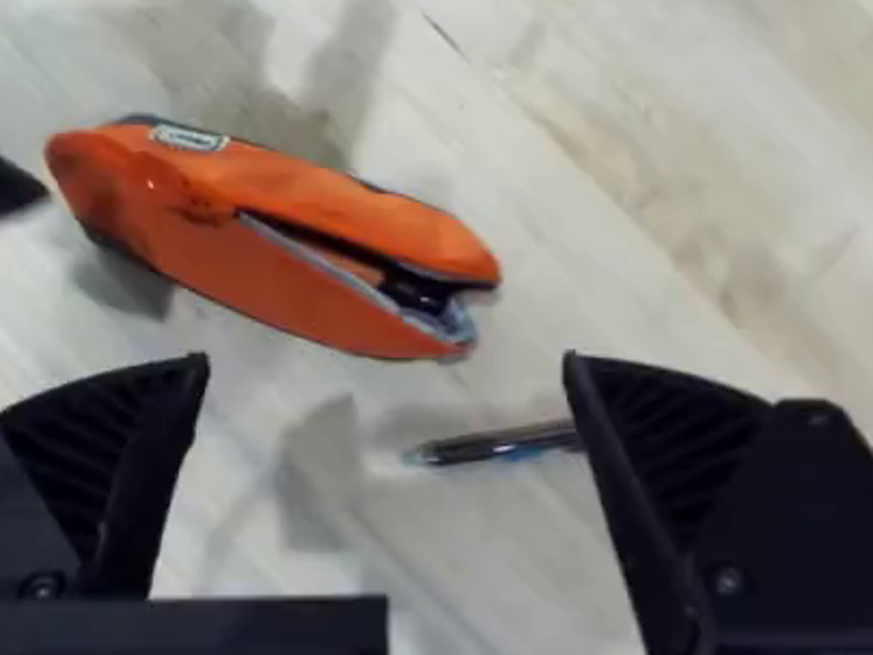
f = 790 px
The real-world width of the bag is close to 0.082 metres.
In the real world, the longest dimension of the bag is about 0.220 metres.
